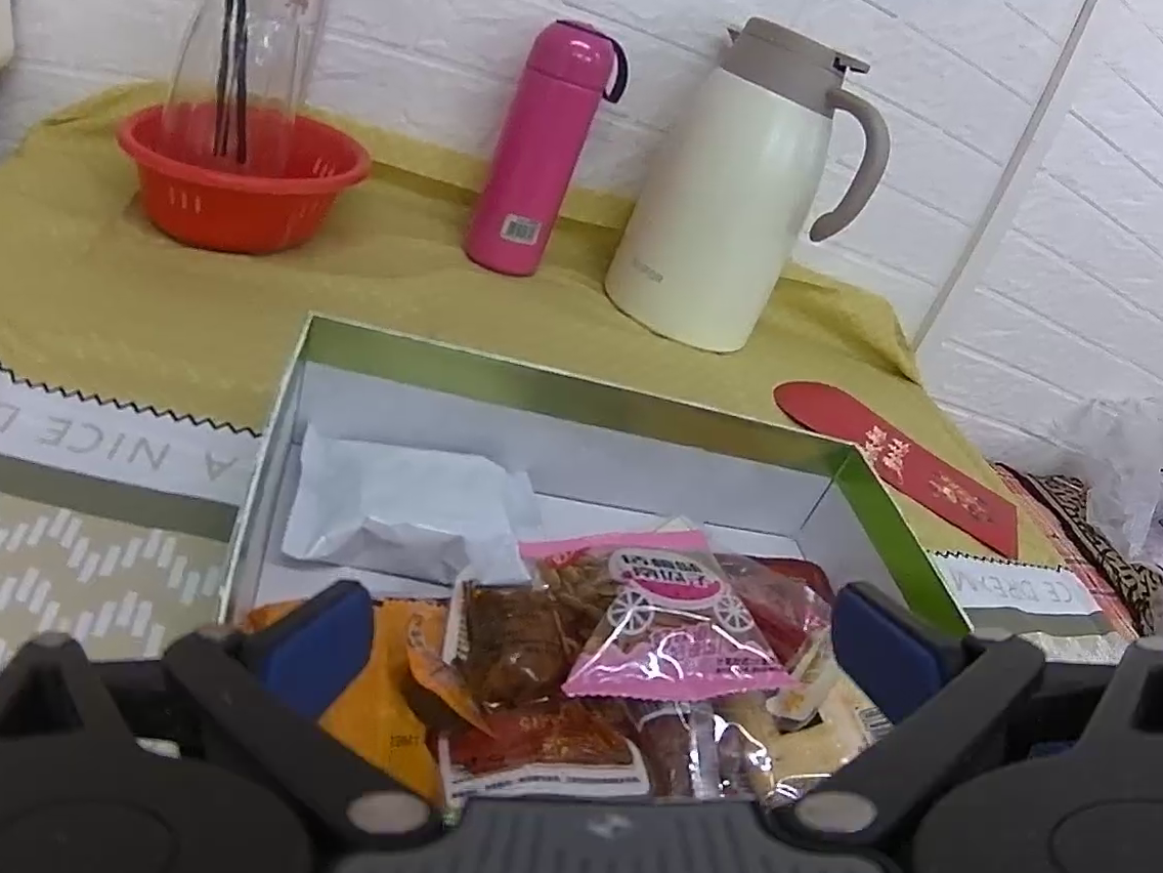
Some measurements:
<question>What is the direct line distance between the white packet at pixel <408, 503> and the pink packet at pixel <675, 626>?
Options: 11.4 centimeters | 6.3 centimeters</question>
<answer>11.4 centimeters</answer>
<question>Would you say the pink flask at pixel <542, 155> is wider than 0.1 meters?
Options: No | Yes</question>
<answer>No</answer>
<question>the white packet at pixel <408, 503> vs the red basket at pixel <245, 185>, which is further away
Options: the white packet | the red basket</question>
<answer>the red basket</answer>
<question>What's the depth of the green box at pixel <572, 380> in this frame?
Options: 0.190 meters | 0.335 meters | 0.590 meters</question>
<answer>0.335 meters</answer>
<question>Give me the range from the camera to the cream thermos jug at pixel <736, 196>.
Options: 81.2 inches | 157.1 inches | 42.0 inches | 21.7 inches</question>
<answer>21.7 inches</answer>
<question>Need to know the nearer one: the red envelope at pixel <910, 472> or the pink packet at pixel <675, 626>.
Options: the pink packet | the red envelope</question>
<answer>the pink packet</answer>
